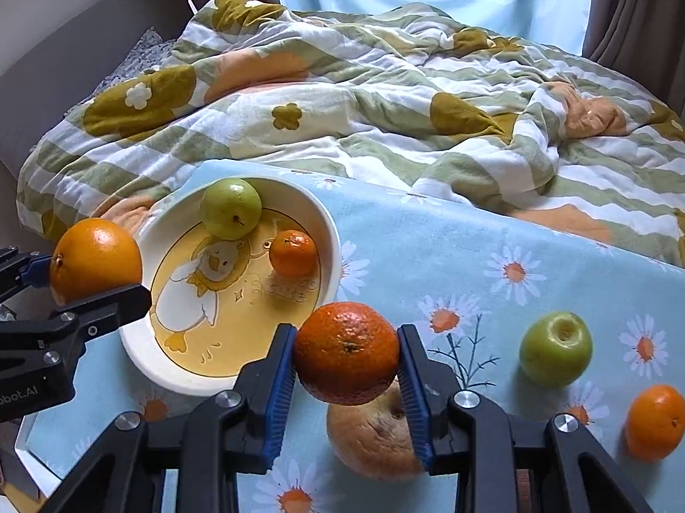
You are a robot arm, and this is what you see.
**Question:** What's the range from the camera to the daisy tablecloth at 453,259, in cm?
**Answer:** 27.2 centimetres

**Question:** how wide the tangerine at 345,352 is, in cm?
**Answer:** 3.4 centimetres

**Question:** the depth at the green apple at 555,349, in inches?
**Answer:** 6.9 inches

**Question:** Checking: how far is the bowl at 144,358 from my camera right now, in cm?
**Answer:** 21.9 centimetres

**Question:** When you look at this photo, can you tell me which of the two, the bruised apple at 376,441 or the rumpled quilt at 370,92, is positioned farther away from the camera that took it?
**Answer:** the rumpled quilt

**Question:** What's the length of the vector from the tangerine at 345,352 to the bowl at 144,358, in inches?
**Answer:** 7.9 inches

